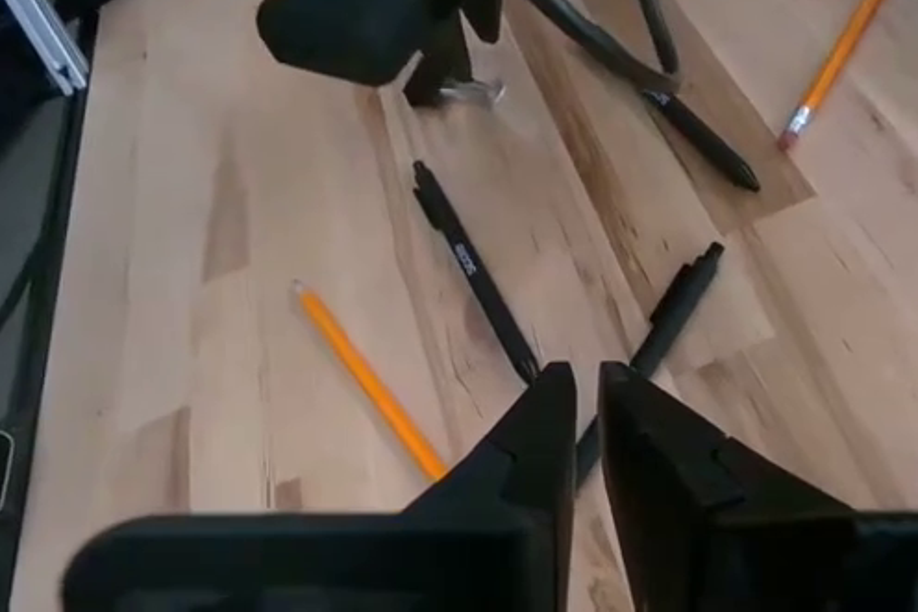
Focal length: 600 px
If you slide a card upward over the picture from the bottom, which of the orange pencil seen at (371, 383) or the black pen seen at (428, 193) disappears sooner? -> the orange pencil
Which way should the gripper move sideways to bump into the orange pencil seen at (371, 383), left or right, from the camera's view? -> left
